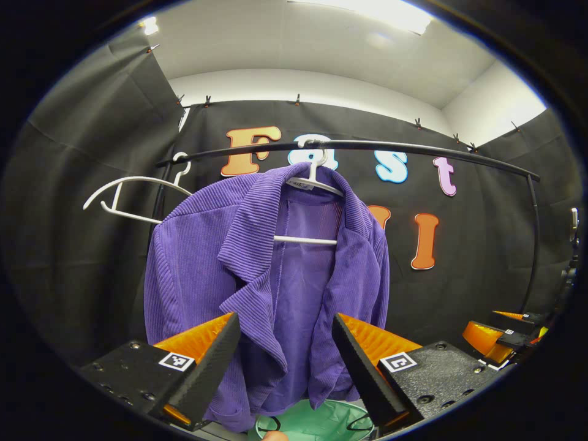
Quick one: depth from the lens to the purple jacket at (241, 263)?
20 cm

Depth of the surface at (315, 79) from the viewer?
200 cm

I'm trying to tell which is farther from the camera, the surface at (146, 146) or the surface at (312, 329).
the surface at (146, 146)

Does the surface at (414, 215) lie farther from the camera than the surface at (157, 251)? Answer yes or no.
yes

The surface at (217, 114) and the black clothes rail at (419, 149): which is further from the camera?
the surface at (217, 114)

